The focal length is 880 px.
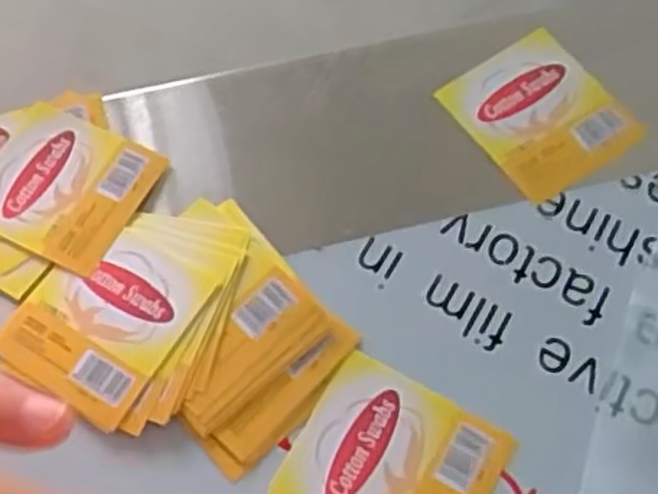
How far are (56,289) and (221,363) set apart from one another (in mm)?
47

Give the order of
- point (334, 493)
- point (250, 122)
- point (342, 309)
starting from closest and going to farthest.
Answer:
1. point (334, 493)
2. point (342, 309)
3. point (250, 122)

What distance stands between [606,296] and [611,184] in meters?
0.032

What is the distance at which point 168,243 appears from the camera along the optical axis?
0.222 m

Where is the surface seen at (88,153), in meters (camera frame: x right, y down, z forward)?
(-0.064, -0.025, 0.236)

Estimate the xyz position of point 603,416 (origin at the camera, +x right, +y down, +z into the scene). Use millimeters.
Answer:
(63, 39, 203)

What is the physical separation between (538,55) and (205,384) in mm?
129

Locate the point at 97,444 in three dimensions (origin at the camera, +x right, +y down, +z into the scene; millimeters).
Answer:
(-52, 45, 200)

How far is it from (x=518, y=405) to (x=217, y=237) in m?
0.084

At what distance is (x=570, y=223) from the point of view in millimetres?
225

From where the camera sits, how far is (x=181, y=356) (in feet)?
0.679

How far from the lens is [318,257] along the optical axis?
8.73 inches

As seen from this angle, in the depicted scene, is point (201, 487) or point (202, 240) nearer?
point (201, 487)

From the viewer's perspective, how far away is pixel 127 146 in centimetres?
23.6

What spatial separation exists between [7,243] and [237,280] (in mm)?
61

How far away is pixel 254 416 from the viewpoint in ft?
0.666

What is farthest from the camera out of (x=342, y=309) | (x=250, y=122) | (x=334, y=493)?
(x=250, y=122)

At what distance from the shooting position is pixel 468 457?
19.8cm

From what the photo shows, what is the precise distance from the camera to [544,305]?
8.50 inches

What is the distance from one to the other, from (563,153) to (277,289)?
85mm

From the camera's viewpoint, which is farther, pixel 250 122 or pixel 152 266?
pixel 250 122

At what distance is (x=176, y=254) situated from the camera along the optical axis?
22.0 centimetres

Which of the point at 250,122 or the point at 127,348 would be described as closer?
the point at 127,348
